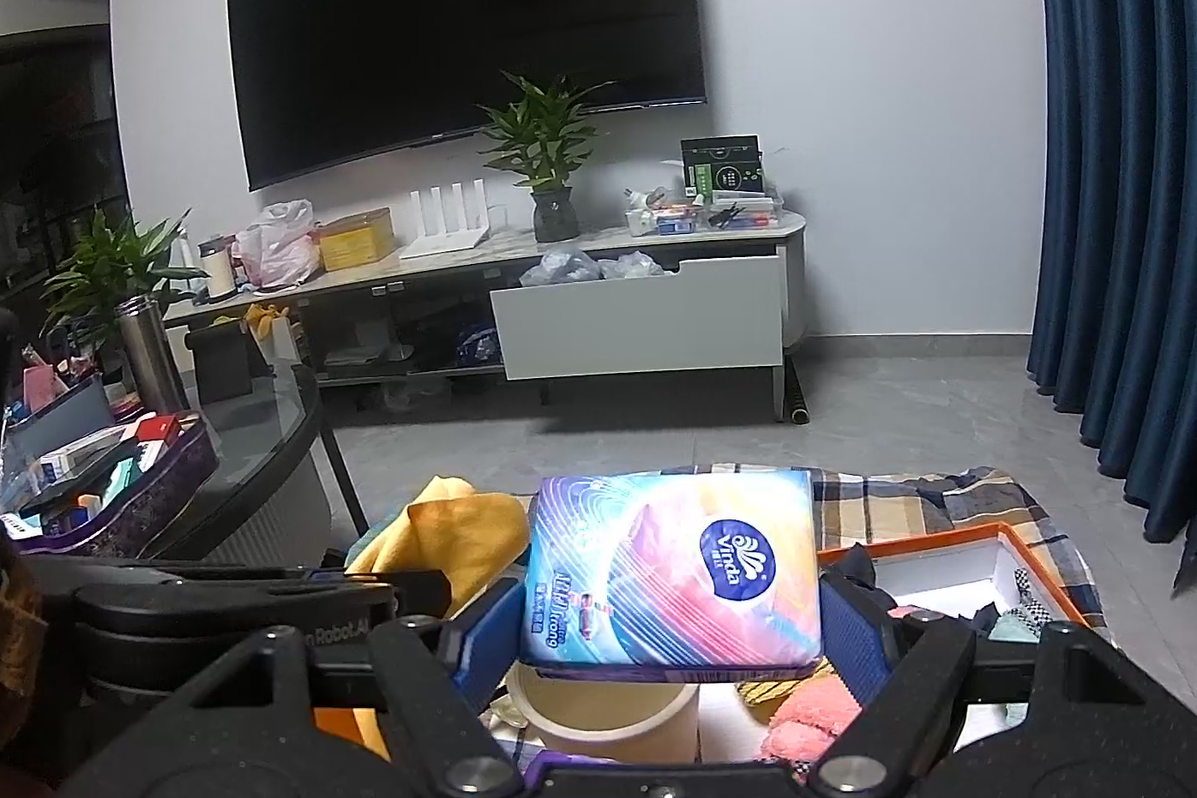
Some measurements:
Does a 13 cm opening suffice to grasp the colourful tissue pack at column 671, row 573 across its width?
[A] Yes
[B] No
A
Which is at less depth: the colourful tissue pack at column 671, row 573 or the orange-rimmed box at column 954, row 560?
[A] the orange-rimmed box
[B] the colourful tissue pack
B
